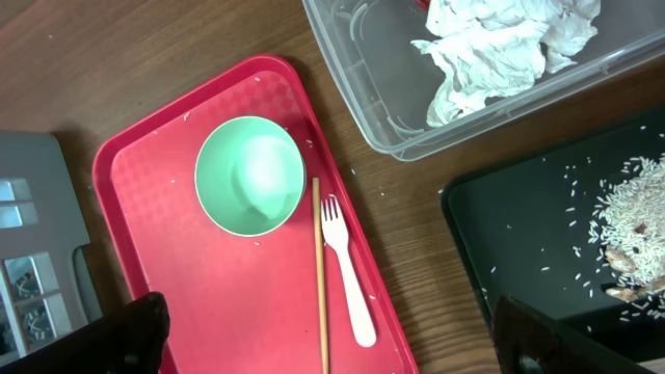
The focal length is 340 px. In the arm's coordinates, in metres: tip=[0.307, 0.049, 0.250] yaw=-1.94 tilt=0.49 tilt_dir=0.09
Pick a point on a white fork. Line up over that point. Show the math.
White fork: at (336, 233)
Where the gripper would land: (389, 222)
Gap right in the picture ≈ -0.054 m
Gap up in the picture ≈ -0.012 m
Picture right, in the arm's axes = (cos(yaw), sin(yaw)) = (cos(-1.94), sin(-1.94)) = (-0.361, -0.933)
Picture up, in the arm's axes = (-sin(yaw), cos(yaw)) = (0.933, -0.361)
Move = gap right · picture right + gap up · picture up = -0.054 · (-0.361, -0.933) + (-0.012) · (0.933, -0.361) = (0.008, 0.055) m
New position = tip + move = (0.307, 0.049) + (0.008, 0.055) = (0.315, 0.104) m
Distance to move = √(0.008² + 0.055²) = 0.056 m
Already lined up (within 0.02 m)? 0.056 ≥ 0.02, so no
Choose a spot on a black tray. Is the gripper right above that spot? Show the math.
Black tray: at (506, 202)
Where the gripper would land: (389, 222)
Gap right in the picture ≈ 0.110 m
Gap up in the picture ≈ 0.022 m
Picture right, in the arm's axes = (cos(yaw), sin(yaw)) = (cos(-1.94), sin(-1.94)) = (-0.361, -0.933)
Picture up, in the arm's axes = (-sin(yaw), cos(yaw)) = (0.933, -0.361)
Move = gap right · picture right + gap up · picture up = 0.110 · (-0.361, -0.933) + 0.022 · (0.933, -0.361) = (-0.019, -0.111) m
New position = tip + move = (0.307, 0.049) + (-0.019, -0.111) = (0.288, -0.062) m
Distance to move = √((-0.019)² + (-0.111)²) = 0.113 m
Lined up (within 0.02 m)? 0.113 ≥ 0.02, so no
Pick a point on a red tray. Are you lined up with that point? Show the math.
Red tray: at (234, 281)
Where the gripper would land: (389, 222)
Gap right in the picture ≈ -0.178 m
Gap up in the picture ≈ -0.074 m
Picture right, in the arm's axes = (cos(yaw), sin(yaw)) = (cos(-1.94), sin(-1.94)) = (-0.361, -0.933)
Picture up, in the arm's axes = (-sin(yaw), cos(yaw)) = (0.933, -0.361)
Move = gap right · picture right + gap up · picture up = -0.178 · (-0.361, -0.933) + (-0.074) · (0.933, -0.361) = (-0.005, 0.193) m
New position = tip + move = (0.307, 0.049) + (-0.005, 0.193) = (0.302, 0.242) m
Distance to move = √((-0.005)² + 0.193²) = 0.193 m
Lined up (within 0.02 m)? 0.193 ≥ 0.02, so no
